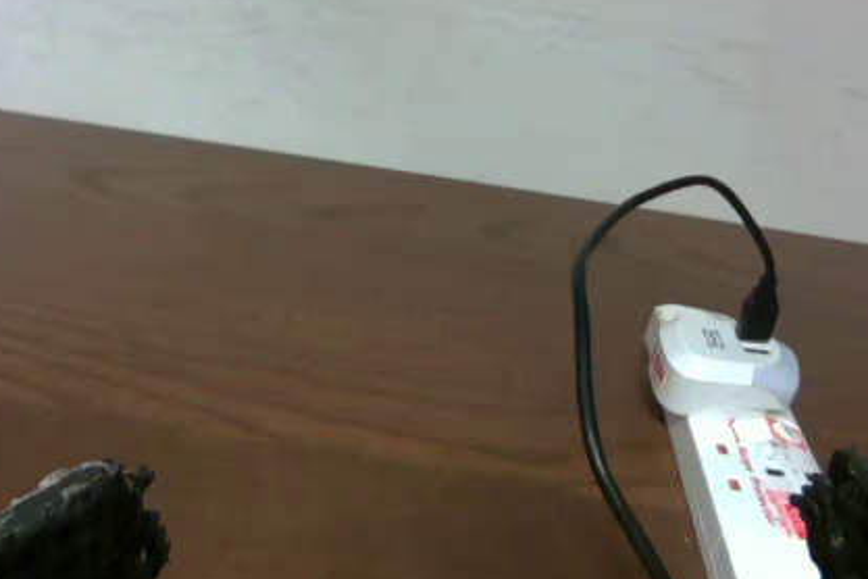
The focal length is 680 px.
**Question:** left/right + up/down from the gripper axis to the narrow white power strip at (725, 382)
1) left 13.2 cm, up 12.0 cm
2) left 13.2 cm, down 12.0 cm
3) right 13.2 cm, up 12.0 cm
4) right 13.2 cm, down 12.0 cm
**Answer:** 4)

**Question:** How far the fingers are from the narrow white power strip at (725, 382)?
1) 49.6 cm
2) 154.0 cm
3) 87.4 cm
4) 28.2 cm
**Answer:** 4)

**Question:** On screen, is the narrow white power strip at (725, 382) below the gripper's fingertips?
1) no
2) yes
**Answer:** 1)

